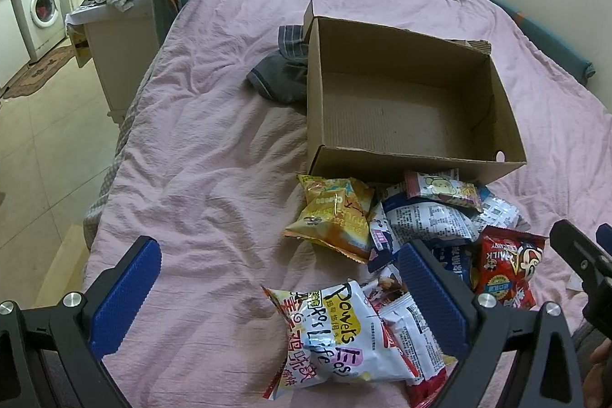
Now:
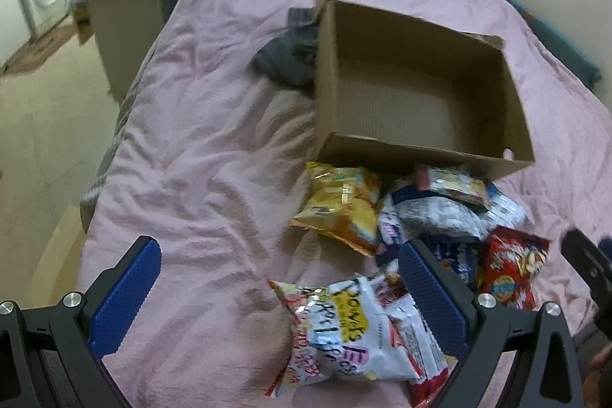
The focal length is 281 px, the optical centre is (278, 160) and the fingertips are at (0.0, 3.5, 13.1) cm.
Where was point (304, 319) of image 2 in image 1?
[297, 323]
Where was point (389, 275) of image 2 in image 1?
[383, 280]
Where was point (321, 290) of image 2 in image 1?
[313, 294]
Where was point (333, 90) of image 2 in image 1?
[321, 105]
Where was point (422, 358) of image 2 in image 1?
[418, 359]
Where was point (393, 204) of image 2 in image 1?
[384, 211]
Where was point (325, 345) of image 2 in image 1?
[319, 347]
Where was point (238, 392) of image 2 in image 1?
[238, 396]
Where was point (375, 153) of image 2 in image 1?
[365, 163]
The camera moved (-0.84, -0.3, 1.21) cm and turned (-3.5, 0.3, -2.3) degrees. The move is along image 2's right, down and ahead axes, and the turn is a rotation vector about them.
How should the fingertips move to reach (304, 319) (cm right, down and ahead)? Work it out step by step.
Match in image 1: (297, 323)
Lens distortion: too large to triangulate
Depth by eye ~ 15.5 cm
Right of the camera ~ 1.6 cm
Down from the camera ~ 10.0 cm
From the fingertips = (right, down, depth) - fingertips = (1.6, 10.0, 15.5) - (0.0, 3.5, 13.1) = (1.6, 6.5, 2.4) cm
Is that point where the fingertips would close? no
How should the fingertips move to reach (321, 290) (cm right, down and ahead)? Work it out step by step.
Match in image 1: (313, 294)
Lens distortion: too large to triangulate
Depth by eye ~ 17.1 cm
Right of the camera ~ 2.9 cm
Down from the camera ~ 8.6 cm
From the fingertips = (right, down, depth) - fingertips = (2.9, 8.6, 17.1) - (0.0, 3.5, 13.1) = (2.9, 5.1, 4.0) cm
Is that point where the fingertips would close? no
